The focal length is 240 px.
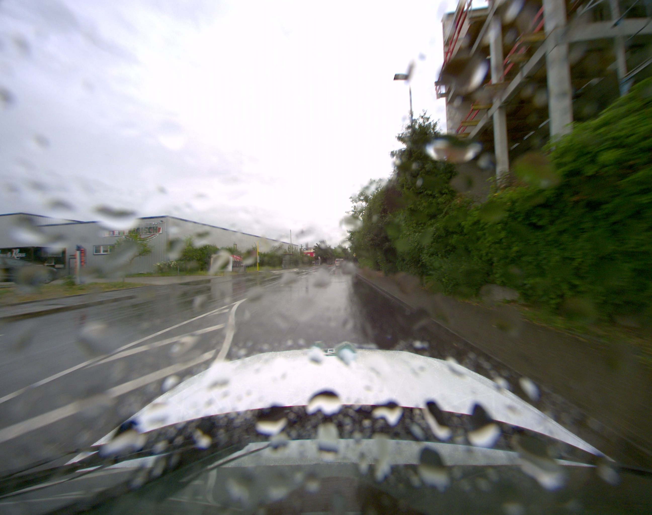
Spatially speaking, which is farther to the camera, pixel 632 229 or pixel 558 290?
pixel 558 290

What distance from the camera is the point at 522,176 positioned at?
5.54 meters

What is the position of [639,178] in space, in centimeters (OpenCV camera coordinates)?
(429, -106, 340)

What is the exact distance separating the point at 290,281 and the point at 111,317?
23.8m

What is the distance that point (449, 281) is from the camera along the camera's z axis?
26.6 feet

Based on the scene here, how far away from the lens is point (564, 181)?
14.1 ft

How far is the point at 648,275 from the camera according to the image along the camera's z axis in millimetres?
3514

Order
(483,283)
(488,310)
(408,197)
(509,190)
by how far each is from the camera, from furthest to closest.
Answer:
(408,197) → (483,283) → (488,310) → (509,190)

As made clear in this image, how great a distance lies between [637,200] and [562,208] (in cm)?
112

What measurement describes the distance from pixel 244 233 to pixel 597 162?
4061cm

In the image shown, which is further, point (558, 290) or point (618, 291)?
point (558, 290)

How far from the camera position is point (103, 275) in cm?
2320

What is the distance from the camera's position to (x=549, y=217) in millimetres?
4963

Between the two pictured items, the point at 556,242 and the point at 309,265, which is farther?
the point at 309,265

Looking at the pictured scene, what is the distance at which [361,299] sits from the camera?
8.86 m

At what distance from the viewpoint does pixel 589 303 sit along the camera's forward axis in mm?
4194

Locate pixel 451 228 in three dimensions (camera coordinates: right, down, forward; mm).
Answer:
(4505, -1001, 9089)

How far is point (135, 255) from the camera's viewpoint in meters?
23.7

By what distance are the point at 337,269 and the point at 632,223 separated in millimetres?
46644

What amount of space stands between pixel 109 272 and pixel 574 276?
1426 inches

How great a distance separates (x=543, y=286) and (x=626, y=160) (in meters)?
2.65

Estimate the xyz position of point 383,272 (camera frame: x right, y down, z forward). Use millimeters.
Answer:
(4256, 1286, 19745)

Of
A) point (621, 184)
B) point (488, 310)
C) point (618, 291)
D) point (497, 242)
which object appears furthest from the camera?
point (497, 242)
